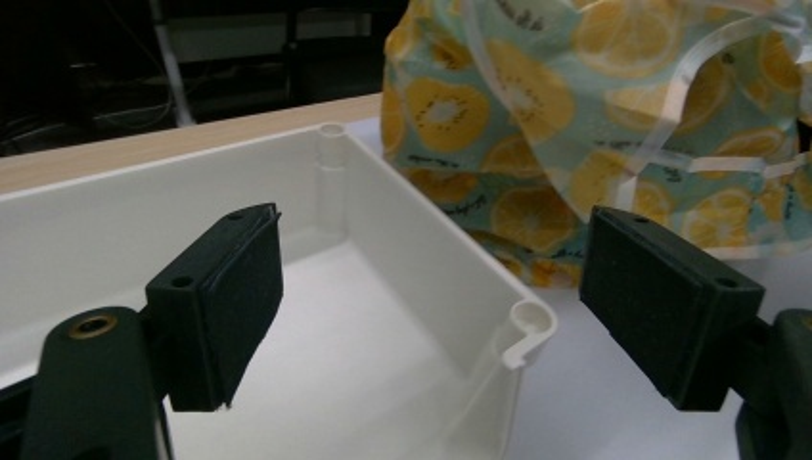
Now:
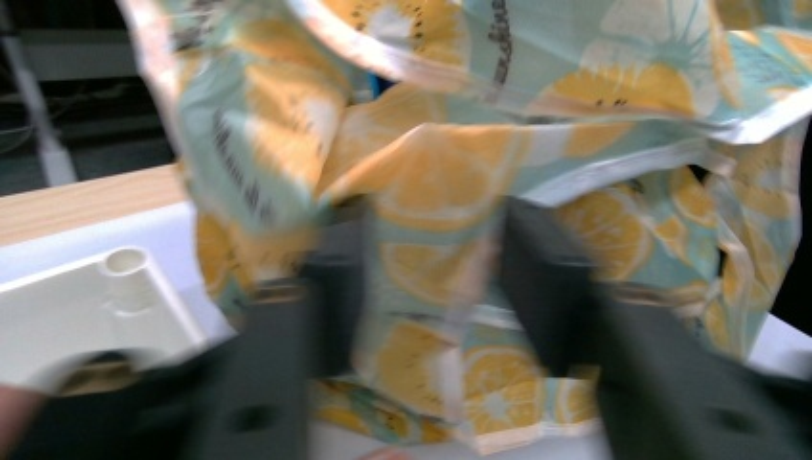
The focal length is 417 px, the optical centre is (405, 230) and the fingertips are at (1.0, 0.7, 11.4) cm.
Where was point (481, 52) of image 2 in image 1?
out of view
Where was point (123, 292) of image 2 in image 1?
[328, 152]
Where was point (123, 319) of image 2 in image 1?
[327, 172]
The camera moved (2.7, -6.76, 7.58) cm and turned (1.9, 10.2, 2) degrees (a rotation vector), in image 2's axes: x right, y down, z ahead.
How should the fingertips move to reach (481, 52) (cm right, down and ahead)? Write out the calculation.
Match in image 1: out of view, so can't triangulate
Estimated depth ≈ 9.9 cm
Right of the camera = (x - centre x) * depth / focal length = (481 - 405) * 9.9 / 417 = 1.8 cm
Down from the camera = (y - centre y) * depth / focal length = (52 - 230) * 9.9 / 417 = -4.2 cm
From the fingertips = (right, down, depth) - fingertips = (1.8, -4.2, 9.9) - (1.0, 0.7, 11.4) = (0.8, -4.9, -1.5) cm
Would closing now pinch that exact spot? no
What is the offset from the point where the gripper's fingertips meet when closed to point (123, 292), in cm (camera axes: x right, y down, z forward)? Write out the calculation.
Match in image 1: (328, 152)
Lens distortion: small
Corrected for the turn = (328, 152) rotated by (-1.9, -10.2, -2) degrees = (246, 167)
Disparity in y = 167 - 292 = -125 px
Pixels from centre = 167 - 230 = -63 px
Depth = (focal length * move down - pixels from centre * move ahead) / disparity = (417 * (-6.76) - (-63) * 7.58) / (-125) = (-2818.92 - (-477.54)) / (-125) = -2341.38 / (-125) = 18.7 cm
Right of the camera ≈ -12.8 cm
Down from the camera ≈ 2.8 cm
From the fingertips = (right, down, depth) - fingertips = (-12.8, 2.8, 18.7) - (1.0, 0.7, 11.4) = (-13.8, 2.1, 7.3) cm
Would closing now pinch that exact spot? no
